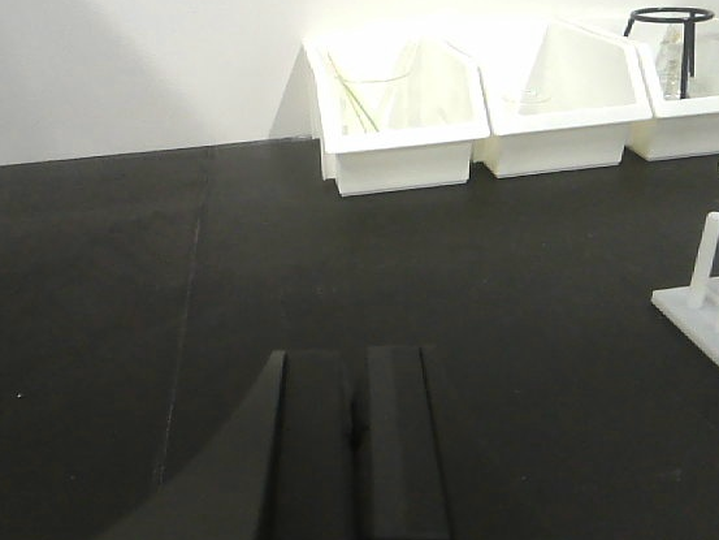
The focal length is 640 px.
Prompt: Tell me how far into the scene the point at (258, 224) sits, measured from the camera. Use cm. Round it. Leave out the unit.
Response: 59

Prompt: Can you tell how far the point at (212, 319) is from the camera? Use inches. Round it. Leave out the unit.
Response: 18

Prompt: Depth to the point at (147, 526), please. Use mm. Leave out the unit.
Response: 69

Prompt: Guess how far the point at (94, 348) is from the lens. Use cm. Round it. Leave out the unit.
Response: 44

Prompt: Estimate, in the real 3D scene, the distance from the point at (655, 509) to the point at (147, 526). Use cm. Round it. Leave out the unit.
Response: 30

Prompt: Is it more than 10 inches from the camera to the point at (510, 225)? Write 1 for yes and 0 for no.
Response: 1

